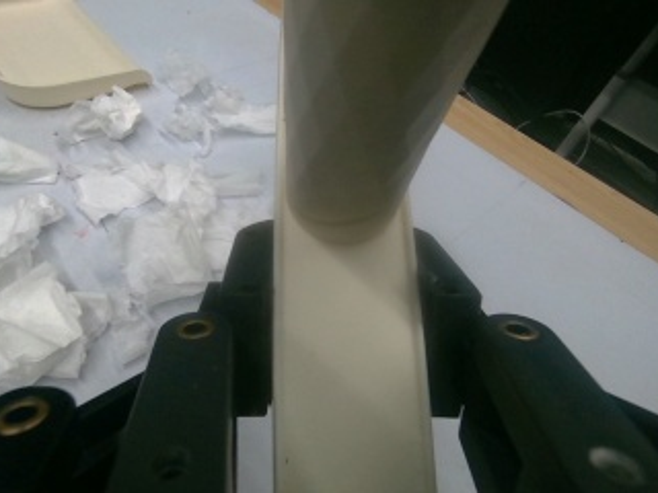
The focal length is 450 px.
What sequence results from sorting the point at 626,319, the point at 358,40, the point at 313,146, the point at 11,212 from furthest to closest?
the point at 626,319 → the point at 11,212 → the point at 313,146 → the point at 358,40

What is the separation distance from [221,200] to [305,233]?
19.9cm

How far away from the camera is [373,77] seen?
0.060 m

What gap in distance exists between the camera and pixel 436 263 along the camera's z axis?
9.3 cm

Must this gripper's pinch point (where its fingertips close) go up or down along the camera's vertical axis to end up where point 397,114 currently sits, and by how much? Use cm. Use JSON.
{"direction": "up", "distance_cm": 2.8}

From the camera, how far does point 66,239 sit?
235 millimetres

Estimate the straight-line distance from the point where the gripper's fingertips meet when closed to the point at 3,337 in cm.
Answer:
16.0

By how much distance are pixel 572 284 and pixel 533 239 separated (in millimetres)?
40

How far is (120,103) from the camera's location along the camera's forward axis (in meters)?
0.294

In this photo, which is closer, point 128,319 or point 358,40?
point 358,40

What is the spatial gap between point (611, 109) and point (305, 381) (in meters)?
1.654

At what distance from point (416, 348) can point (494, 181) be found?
306 millimetres

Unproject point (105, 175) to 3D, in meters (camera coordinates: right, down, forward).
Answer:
(-0.140, -0.045, 0.269)

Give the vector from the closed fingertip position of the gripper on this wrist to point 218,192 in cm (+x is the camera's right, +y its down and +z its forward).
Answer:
(-7.1, -4.4, 17.1)

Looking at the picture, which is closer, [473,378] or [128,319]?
[473,378]

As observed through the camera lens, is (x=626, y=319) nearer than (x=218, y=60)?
Yes

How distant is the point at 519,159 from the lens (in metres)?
0.417

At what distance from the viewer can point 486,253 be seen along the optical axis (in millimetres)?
304

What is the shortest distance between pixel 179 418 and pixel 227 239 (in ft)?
0.699

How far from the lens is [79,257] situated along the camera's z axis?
0.753ft

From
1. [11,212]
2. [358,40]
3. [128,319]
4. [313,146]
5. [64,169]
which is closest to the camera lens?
[358,40]

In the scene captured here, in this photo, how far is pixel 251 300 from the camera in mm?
81

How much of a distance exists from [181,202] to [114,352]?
9.7 centimetres

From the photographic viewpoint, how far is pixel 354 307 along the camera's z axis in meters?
0.087

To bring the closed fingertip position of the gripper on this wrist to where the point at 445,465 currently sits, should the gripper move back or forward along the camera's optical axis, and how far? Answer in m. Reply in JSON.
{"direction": "forward", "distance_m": 0.093}

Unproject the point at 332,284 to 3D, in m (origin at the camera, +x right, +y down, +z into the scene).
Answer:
(0.000, 0.008, 0.089)

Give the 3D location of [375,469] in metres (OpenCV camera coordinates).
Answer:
(0.007, 0.037, 0.074)
